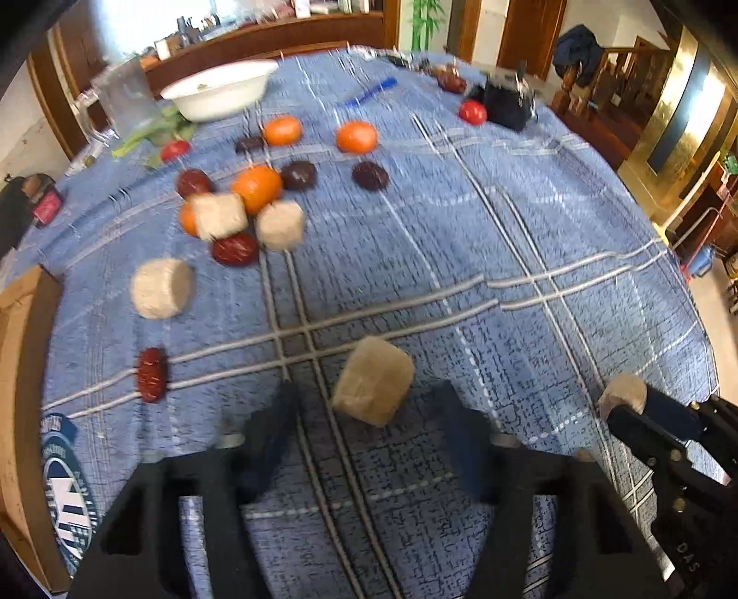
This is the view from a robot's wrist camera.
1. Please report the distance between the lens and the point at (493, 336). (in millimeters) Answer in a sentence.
From where the picture was taken, the point at (493, 336) is about 136 mm away.
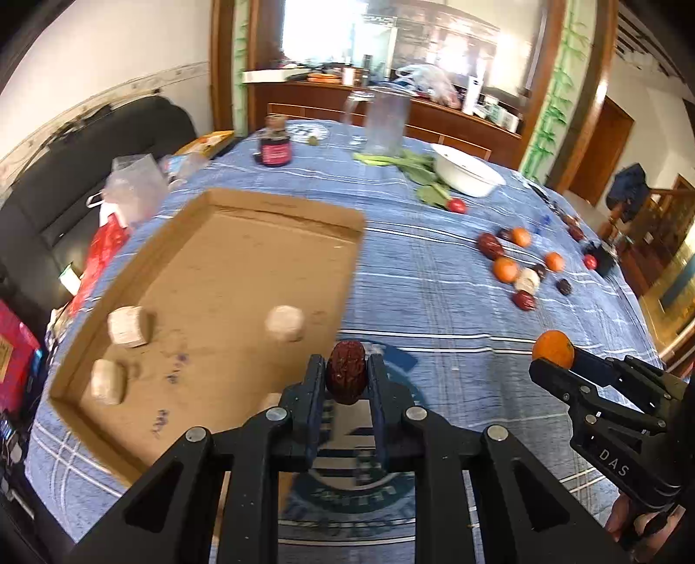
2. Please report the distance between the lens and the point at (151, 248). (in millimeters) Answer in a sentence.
From where the picture was taken, the point at (151, 248) is about 219 mm away.
